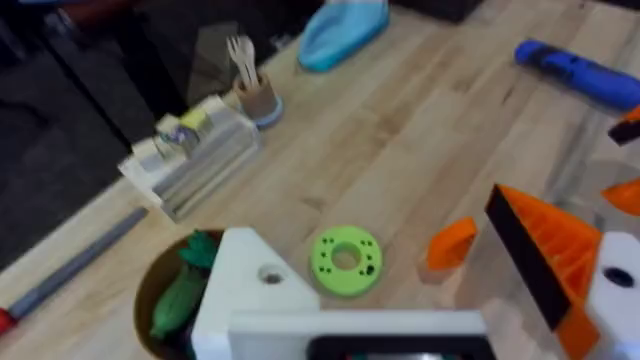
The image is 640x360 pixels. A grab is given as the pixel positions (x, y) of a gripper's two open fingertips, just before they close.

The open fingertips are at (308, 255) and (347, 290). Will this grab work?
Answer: No

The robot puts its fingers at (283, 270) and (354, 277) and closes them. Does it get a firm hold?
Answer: No

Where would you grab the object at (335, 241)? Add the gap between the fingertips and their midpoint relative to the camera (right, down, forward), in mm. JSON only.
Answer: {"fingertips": [[347, 262], [388, 258]], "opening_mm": 52, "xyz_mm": [64, 97, 459]}

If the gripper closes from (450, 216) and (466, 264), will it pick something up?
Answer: Yes

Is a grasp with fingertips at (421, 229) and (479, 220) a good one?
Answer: No

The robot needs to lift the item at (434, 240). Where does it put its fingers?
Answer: [[422, 244], [486, 235]]

